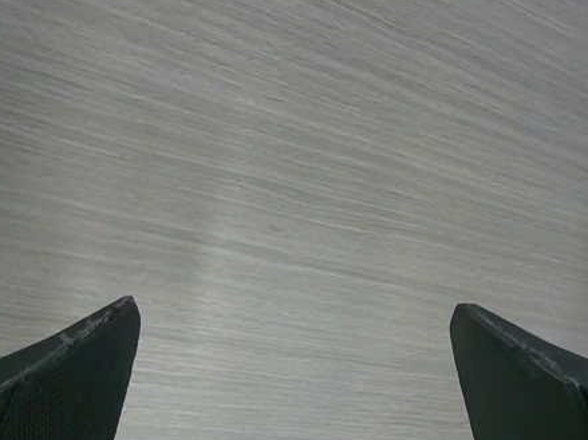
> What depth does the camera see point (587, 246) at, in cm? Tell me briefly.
The distance from the camera to point (587, 246) is 48.9 centimetres.
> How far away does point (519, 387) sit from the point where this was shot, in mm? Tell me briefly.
Measured from the camera, point (519, 387) is 101 millimetres away.
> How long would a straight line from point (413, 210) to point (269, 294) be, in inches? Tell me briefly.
distance from point (413, 210) to point (269, 294) is roughly 5.3 inches
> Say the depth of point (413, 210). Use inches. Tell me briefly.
Point (413, 210) lies at roughly 16.3 inches from the camera.
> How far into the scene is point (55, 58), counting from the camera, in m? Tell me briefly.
Point (55, 58) sits 0.322 metres from the camera.
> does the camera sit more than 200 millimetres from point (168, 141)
Yes
